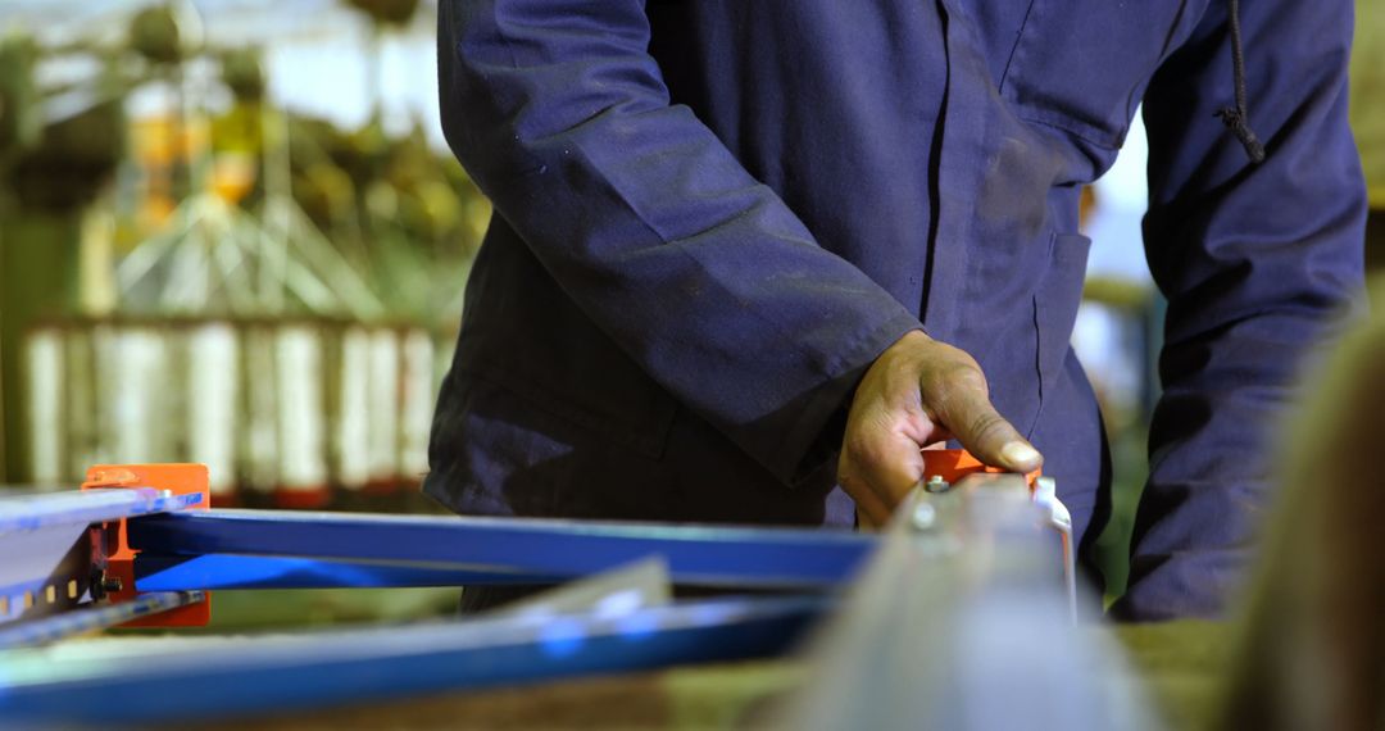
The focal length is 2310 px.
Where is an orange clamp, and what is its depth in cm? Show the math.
Location: (123, 550)
Edge pixels: (142, 464), (157, 626)
Apparent size = sqrt((157 - 142)**2 + (626 - 464)**2) = 163 px
Real size ~ 10.9 cm
Distance = focal length * real size / apparent size = 2310 * 10.9 / 163 = 154.5 cm
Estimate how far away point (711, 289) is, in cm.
167.0
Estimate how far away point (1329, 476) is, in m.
0.91
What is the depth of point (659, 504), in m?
1.84
